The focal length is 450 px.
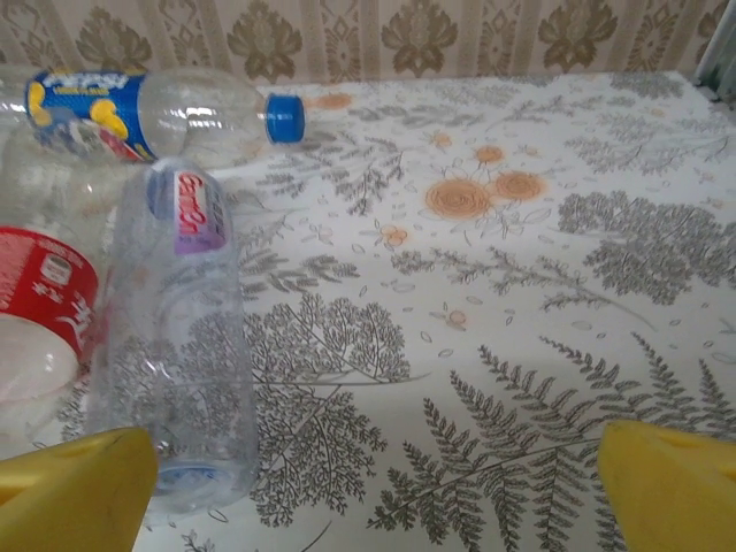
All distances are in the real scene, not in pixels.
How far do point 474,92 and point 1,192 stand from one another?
36.2 centimetres

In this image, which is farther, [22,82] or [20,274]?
[22,82]

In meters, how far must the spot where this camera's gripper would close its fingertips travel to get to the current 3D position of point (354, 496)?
0.086

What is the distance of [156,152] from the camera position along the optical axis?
11.61 inches

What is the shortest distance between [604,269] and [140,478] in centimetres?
22.9

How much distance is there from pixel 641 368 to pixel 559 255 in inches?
2.85

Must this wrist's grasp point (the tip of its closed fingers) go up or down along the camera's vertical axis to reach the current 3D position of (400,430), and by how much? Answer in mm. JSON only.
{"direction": "down", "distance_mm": 27}

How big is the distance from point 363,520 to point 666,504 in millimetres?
112

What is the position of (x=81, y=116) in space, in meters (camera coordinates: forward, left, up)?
(0.280, 0.183, 0.100)

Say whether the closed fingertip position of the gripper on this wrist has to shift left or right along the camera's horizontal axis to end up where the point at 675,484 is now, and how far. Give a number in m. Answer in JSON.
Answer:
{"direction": "right", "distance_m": 0.048}

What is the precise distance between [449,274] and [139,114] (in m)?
0.214

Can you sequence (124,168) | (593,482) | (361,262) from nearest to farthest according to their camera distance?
(593,482)
(361,262)
(124,168)

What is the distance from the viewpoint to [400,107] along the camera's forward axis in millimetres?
363

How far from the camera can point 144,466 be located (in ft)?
0.296

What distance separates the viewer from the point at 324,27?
0.400 metres

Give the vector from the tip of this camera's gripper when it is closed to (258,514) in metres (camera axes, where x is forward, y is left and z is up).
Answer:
(0.070, 0.043, -0.052)

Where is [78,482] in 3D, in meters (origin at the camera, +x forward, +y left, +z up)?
(0.071, 0.047, -0.033)

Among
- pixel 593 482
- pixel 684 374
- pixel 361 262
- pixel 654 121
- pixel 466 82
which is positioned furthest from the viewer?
pixel 466 82

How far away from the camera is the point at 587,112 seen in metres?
0.347

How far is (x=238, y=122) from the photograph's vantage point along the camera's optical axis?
11.64 inches

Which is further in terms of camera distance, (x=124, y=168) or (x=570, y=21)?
(x=570, y=21)

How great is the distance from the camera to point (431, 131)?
0.336 metres

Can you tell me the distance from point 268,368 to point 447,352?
8.2 cm

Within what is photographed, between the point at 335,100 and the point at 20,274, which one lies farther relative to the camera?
the point at 335,100

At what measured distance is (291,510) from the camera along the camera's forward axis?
0.537 ft

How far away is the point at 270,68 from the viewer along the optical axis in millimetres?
426

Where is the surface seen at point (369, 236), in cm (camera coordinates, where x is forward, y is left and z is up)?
(26.2, 0.1, 2.3)
